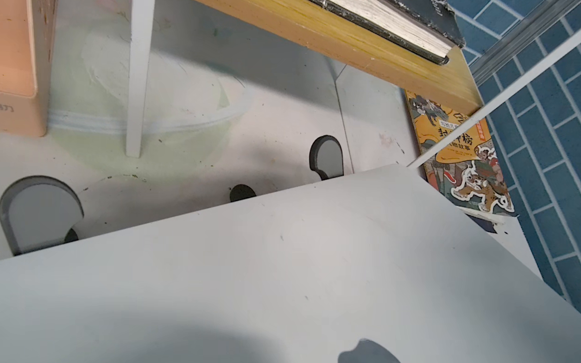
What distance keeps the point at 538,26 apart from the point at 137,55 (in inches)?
30.15

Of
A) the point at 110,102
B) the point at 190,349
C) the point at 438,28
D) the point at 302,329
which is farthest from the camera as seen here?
the point at 110,102

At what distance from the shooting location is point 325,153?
0.756 feet

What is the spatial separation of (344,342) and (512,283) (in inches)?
5.23

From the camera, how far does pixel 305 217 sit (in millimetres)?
188

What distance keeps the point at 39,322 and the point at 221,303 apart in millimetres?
68

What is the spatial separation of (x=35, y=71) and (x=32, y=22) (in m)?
0.03

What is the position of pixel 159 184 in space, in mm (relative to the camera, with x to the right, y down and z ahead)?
(-124, 4, 286)

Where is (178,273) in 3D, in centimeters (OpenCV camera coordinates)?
(-5.1, 3.9, 13.4)

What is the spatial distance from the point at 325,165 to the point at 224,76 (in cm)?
22.4

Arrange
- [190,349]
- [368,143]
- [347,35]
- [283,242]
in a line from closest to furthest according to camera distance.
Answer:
[190,349]
[283,242]
[347,35]
[368,143]

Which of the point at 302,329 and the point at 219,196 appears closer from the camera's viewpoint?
the point at 302,329

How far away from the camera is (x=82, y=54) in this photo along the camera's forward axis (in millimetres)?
311

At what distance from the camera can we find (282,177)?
36.8 centimetres

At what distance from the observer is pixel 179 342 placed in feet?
0.37

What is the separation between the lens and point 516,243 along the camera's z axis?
581mm

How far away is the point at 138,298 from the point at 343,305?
9.5 centimetres

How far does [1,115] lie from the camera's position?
0.23 meters

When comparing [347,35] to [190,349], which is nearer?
[190,349]

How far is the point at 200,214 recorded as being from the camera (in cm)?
16.3

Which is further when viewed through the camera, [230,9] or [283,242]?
[230,9]

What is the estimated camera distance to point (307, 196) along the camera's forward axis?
0.20 m

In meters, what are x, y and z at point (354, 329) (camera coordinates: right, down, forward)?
(0.030, 0.066, 0.142)
